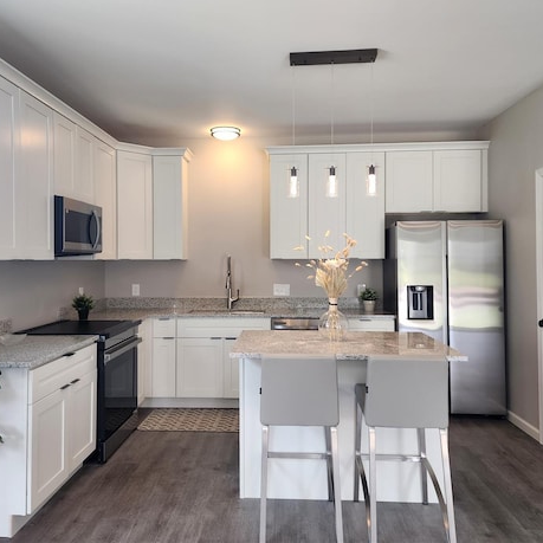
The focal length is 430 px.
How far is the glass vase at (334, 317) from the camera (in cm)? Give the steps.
Opposite edges: (333, 297), (333, 341)
True size ≈ 27.2 cm
Apparent size = 341 - 297 = 44 px
Distance from the camera = focal length · true size / apparent size = 430 · 27.2 / 44 = 265.8 cm
